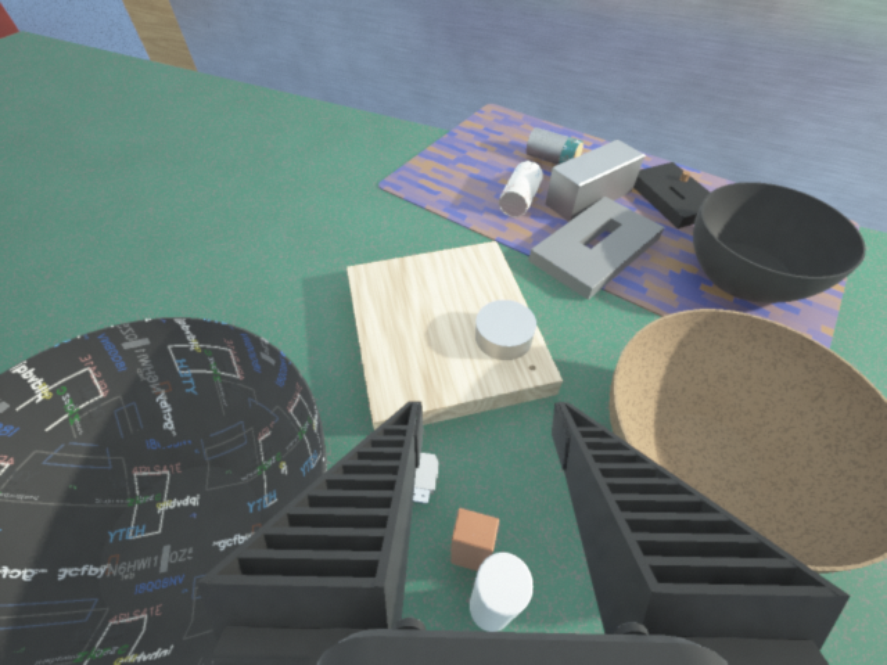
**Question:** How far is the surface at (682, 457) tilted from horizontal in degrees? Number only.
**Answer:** 0

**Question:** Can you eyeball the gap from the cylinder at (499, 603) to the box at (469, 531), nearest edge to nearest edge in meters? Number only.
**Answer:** 0.005

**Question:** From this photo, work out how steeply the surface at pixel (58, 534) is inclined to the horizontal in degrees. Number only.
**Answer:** 46

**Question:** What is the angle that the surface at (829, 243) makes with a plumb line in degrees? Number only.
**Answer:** 16

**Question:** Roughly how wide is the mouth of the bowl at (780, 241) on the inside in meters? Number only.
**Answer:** 0.128

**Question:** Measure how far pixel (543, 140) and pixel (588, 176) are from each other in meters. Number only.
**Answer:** 0.112

